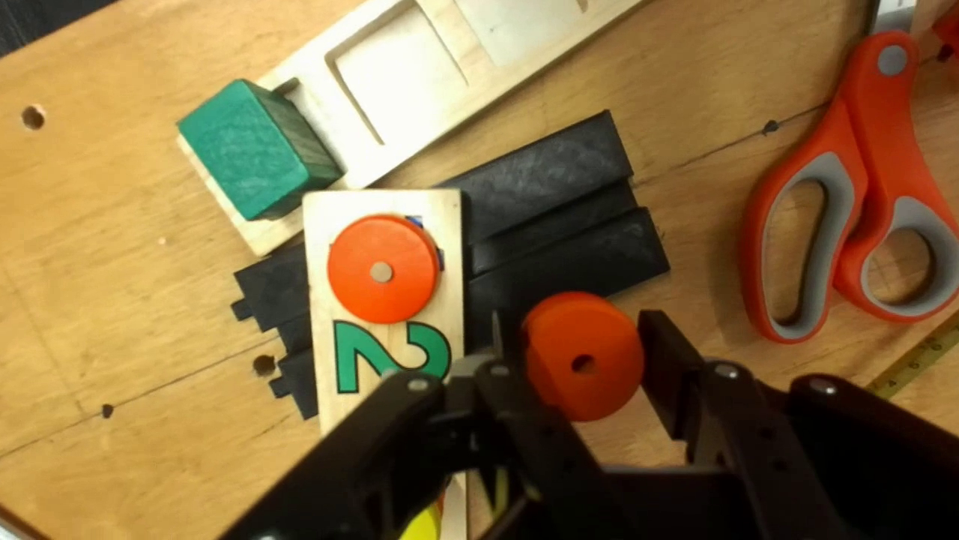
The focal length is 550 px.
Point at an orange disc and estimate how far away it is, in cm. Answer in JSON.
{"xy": [593, 338], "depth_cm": 15.8}
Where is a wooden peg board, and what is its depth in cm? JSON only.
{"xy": [321, 300], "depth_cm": 19.2}
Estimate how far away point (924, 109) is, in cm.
20.8
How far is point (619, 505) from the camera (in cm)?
7.7
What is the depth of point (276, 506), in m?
0.09
